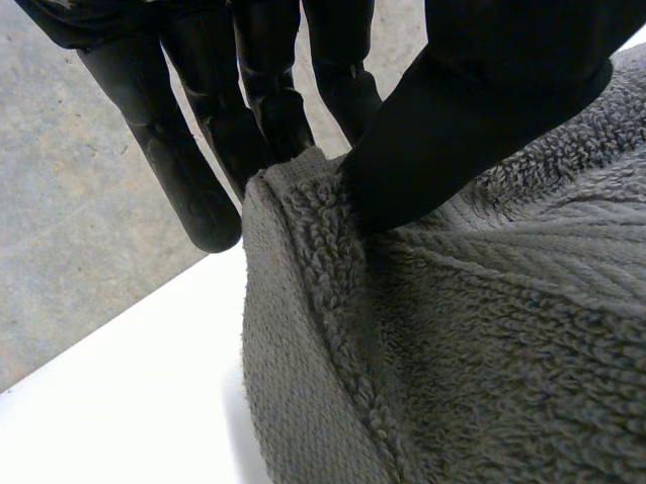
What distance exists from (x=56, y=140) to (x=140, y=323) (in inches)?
8.34

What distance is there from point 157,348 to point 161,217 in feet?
0.600

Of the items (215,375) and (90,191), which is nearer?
(215,375)

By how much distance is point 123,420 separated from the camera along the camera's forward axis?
0.859ft

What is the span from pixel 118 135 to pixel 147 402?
301 mm

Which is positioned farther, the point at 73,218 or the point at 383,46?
the point at 383,46

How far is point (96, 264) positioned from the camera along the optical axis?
445 millimetres

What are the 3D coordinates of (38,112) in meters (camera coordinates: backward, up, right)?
(-0.405, 0.132, -0.291)

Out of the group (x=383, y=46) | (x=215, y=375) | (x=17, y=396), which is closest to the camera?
(x=215, y=375)

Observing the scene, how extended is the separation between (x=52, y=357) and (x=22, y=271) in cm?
10.1

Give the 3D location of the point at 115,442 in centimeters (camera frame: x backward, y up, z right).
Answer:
(-24.3, -12.4, -12.8)

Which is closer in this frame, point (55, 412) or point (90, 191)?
point (55, 412)

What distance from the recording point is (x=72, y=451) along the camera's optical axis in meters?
0.254

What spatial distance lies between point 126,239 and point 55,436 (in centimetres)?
22.7

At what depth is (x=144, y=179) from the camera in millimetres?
452

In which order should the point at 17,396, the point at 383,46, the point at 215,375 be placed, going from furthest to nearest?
the point at 383,46 > the point at 17,396 > the point at 215,375

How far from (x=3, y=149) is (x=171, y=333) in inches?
10.32

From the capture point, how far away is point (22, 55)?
0.394m

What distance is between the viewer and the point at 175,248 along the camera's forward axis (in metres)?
0.475

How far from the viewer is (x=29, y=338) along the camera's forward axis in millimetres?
429

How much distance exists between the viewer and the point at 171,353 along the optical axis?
313 millimetres

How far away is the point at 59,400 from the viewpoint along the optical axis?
329mm

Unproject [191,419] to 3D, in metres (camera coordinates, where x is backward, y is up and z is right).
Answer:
(-0.232, -0.105, -0.077)
